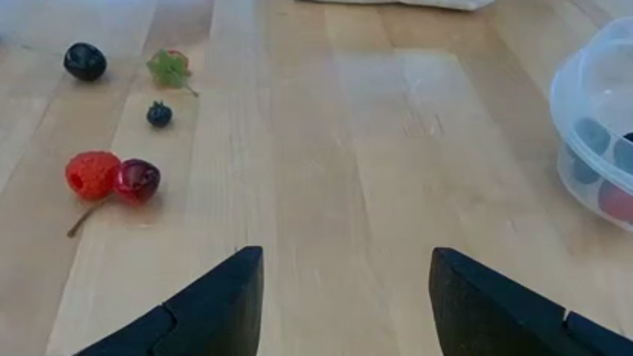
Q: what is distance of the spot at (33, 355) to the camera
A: 0.184 m
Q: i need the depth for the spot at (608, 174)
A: 0.230 m
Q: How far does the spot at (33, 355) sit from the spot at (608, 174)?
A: 0.259 m
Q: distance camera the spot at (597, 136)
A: 0.236 m
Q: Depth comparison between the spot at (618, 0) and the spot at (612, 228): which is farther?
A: The spot at (618, 0)
